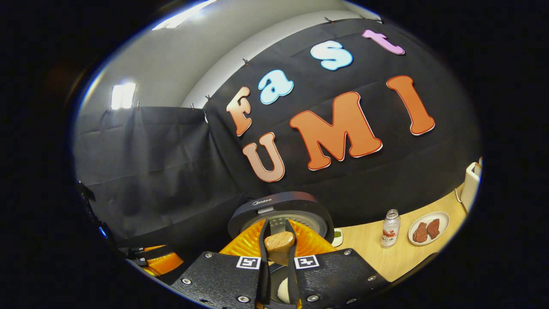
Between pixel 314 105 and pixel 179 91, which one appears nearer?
pixel 314 105

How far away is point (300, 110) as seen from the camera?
621 mm

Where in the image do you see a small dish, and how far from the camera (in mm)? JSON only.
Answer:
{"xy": [338, 235], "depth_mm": 501}

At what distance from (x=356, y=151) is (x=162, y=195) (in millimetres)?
1051

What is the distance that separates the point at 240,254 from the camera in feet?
0.230

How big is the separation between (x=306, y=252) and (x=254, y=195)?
952 mm

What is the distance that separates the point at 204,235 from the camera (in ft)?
2.070

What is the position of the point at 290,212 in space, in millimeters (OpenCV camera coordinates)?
(27, 113, 227)

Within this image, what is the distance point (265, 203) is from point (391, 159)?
0.556 meters

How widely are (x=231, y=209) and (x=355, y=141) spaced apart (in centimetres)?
90.1

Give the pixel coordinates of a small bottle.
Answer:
(389, 234)

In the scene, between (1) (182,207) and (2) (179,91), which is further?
(2) (179,91)

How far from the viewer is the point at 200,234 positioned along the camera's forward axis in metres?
0.613

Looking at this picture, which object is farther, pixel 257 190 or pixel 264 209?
pixel 257 190

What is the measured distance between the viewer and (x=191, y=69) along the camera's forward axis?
1.111 m

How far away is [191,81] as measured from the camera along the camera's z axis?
4.316 feet

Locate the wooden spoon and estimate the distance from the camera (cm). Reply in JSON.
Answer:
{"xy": [279, 245], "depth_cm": 8.2}

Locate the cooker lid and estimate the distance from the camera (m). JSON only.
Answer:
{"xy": [281, 210], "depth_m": 0.217}

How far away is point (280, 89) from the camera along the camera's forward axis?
66.1 centimetres

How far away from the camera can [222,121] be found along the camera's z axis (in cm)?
98.2

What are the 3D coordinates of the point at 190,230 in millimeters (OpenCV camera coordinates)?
(-504, 493, 588)
